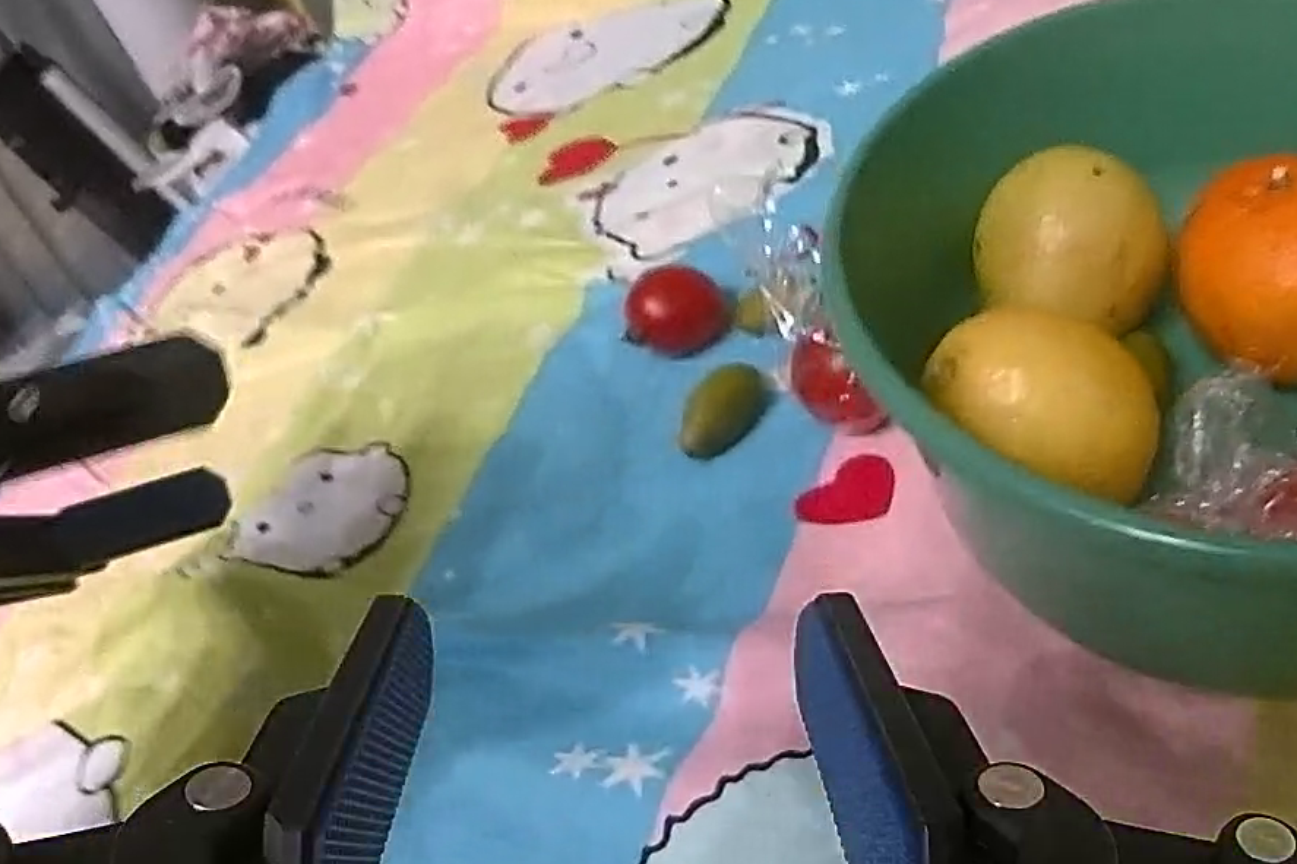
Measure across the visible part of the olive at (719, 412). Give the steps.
True span ≈ 3.3 cm
Opposite edges: (681, 450), (760, 372)
Span in the image = √((760 - 681)² + (450 - 372)²) = 111 px
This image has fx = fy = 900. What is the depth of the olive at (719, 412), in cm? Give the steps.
Depth = focal length × true span / span in the image = 900 × 3.3 / 111 = 26.8 cm
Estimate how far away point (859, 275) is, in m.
0.198
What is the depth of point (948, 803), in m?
0.072
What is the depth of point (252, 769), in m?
0.078
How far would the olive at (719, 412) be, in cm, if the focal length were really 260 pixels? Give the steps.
Depth = focal length × true span / span in the image = 260 × 3.3 / 111 = 7.7 cm
